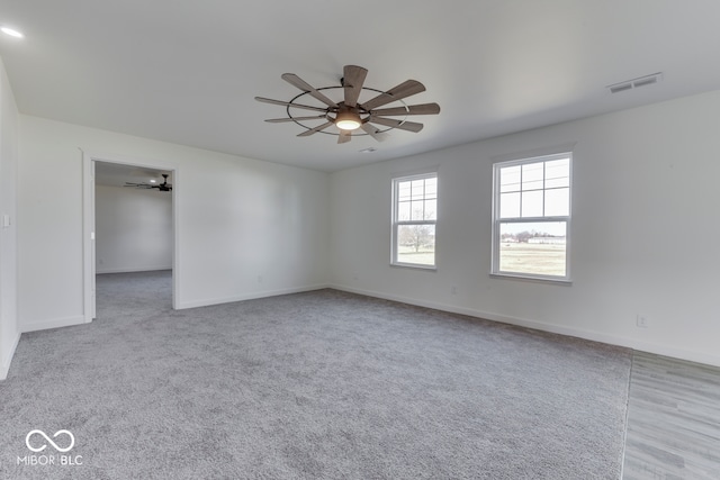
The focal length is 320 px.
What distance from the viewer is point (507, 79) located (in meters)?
2.87

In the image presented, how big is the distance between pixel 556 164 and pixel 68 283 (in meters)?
6.49

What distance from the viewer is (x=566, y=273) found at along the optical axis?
12.9 ft

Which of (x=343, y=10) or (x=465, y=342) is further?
(x=465, y=342)

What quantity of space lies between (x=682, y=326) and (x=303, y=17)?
4453mm

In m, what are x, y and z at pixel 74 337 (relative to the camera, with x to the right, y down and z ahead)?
(-3.27, 1.12, 3.64)

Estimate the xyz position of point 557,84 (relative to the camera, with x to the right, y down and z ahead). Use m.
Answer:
(1.84, -1.44, 2.96)

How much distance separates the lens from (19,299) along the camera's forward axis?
3.78 meters

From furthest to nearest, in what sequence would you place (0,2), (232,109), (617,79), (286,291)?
(286,291)
(232,109)
(617,79)
(0,2)

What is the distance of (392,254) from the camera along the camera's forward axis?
589cm

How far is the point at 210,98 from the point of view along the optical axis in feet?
10.9

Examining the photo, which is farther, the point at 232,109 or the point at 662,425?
the point at 232,109

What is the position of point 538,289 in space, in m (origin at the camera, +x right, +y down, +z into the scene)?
(2.31, 0.64, 4.12)

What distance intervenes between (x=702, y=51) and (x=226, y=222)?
5.98 metres

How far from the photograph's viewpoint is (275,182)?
20.5 ft

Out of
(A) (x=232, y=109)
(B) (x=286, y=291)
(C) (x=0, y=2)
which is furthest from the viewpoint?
(B) (x=286, y=291)

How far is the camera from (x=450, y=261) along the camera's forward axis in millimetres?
5012

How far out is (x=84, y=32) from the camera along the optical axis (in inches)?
89.0

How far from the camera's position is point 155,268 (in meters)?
10.2

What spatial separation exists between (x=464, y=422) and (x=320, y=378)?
1.19m

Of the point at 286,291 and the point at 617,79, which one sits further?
the point at 286,291

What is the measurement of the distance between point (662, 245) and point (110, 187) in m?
12.3

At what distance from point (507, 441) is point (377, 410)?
2.69 ft
